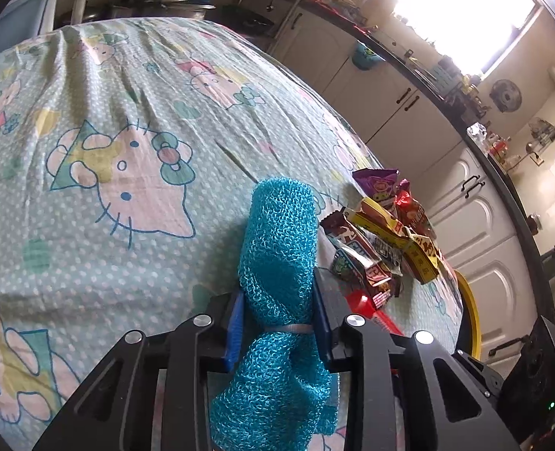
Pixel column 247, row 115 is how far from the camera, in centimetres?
20.8 centimetres
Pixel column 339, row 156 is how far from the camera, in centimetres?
24.9 centimetres
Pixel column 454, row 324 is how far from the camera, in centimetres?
22.7 centimetres
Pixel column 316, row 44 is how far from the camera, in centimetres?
101.0 centimetres
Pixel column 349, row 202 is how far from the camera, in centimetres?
22.0 centimetres
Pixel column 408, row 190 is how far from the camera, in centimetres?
25.2 centimetres
